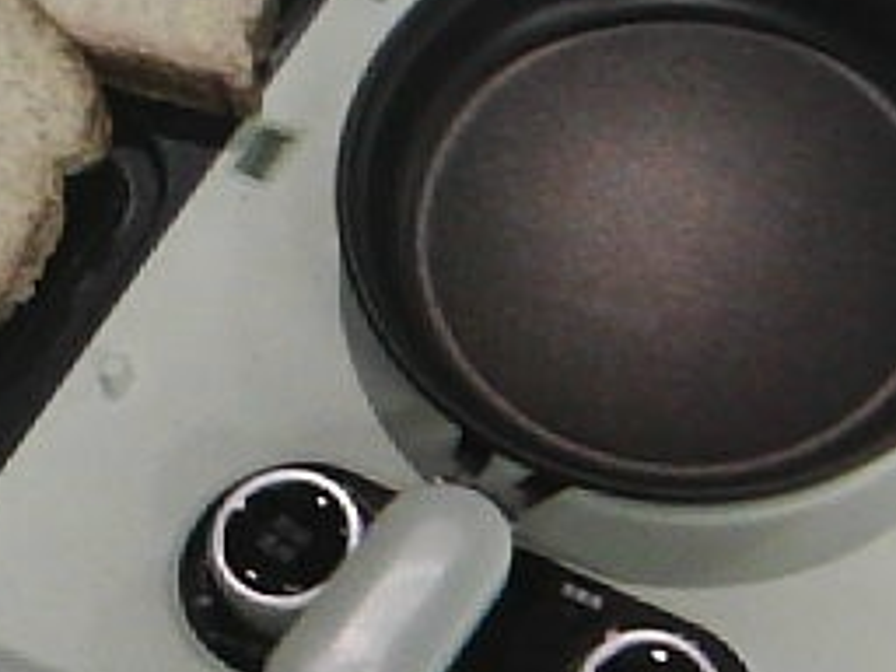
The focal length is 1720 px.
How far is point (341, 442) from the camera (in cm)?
39.1
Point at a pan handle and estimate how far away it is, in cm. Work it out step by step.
Position in the image: (358, 666)
Endpoints: (330, 577), (446, 667)
Size in pixels = sqrt((446 - 330)**2 + (667 - 577)**2) = 147 px
Real size ~ 3.0 cm
Distance = focal length * real size / size in pixels = 1720 * 3.0 / 147 = 35.1 cm
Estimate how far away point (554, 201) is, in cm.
42.3
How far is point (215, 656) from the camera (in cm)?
36.8
